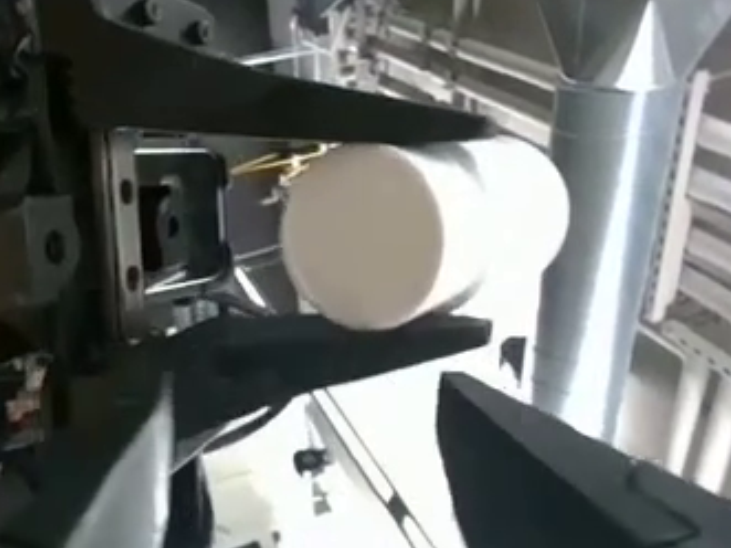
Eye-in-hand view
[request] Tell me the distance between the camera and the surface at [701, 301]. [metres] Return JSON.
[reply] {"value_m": 2.42}
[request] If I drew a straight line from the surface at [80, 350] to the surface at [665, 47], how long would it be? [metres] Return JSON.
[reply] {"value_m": 2.03}
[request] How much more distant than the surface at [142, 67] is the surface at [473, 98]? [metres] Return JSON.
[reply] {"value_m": 3.15}
